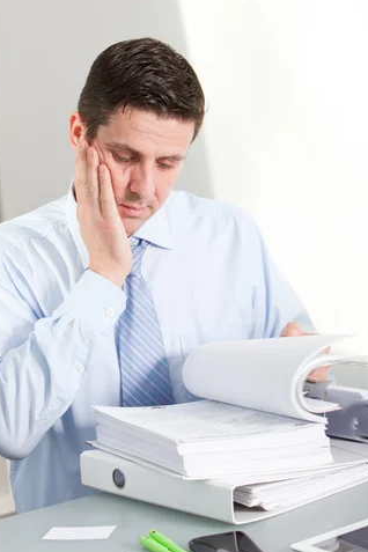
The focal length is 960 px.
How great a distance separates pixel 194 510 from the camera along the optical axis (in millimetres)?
1287

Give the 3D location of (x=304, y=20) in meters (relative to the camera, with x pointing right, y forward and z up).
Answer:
(0.27, 2.14, 0.57)

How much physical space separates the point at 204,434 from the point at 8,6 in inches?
89.4

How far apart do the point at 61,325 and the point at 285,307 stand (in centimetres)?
60

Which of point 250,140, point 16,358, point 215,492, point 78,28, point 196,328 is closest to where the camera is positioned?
point 215,492

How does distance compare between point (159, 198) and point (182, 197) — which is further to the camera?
point (182, 197)

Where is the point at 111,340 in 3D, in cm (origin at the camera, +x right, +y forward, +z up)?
(-13, 179, -12)

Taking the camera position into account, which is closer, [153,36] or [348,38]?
[348,38]

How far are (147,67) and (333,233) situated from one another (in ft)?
2.18

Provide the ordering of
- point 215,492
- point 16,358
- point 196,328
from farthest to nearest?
point 196,328 > point 16,358 > point 215,492

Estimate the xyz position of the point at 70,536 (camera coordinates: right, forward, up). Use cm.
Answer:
(-15, 126, -34)

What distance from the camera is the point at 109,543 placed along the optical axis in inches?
48.4

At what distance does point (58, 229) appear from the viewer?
1868 millimetres

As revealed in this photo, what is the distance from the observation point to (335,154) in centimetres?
212

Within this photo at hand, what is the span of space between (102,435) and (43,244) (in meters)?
0.49

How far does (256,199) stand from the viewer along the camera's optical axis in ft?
7.78

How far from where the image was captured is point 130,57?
170 centimetres

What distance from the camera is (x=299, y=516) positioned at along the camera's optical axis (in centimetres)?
129

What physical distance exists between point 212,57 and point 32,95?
0.90m

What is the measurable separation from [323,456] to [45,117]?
1.96 metres

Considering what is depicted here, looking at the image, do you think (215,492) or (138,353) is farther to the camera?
(138,353)

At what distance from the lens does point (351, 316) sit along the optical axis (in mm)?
2141

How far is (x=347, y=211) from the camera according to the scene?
2108 millimetres
